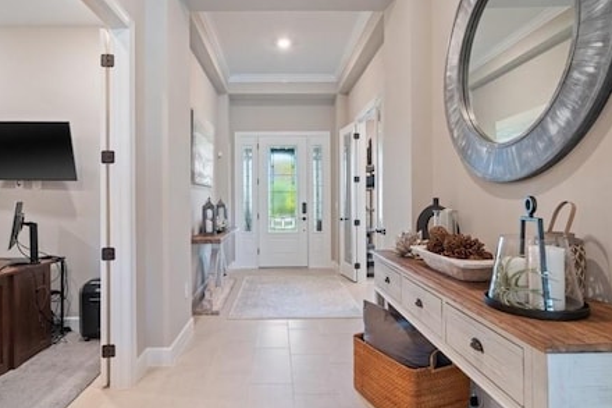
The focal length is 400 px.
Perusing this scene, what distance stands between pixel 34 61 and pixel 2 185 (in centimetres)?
116

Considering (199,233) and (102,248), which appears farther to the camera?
(199,233)

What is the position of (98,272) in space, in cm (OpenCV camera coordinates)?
(-194, 63, 360)

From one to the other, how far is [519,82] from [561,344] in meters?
1.23

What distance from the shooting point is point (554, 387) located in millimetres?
952

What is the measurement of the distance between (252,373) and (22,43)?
3.51m

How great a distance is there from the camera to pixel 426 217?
2.51 m

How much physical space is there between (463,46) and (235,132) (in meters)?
4.94

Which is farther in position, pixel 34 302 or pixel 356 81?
pixel 356 81

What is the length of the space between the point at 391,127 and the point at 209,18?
2.35 meters

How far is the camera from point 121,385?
8.06ft

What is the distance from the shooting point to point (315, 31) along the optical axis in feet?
14.8

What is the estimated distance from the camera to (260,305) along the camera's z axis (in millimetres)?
4424

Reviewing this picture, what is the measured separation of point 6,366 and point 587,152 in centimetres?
358

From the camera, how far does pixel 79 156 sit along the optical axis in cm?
355

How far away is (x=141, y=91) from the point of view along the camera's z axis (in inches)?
105

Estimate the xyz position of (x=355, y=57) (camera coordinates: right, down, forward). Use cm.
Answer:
(59, -180, 495)

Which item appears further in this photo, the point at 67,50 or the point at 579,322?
the point at 67,50

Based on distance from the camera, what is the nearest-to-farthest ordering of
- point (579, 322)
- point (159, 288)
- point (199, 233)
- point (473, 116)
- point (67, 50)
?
point (579, 322), point (473, 116), point (159, 288), point (67, 50), point (199, 233)

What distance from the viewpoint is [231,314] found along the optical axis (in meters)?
4.08

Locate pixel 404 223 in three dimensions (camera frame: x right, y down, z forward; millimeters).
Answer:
(719, 145, 2994)

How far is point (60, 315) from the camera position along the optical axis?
11.6 feet

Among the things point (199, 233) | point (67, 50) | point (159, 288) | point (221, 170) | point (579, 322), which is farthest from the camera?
point (221, 170)
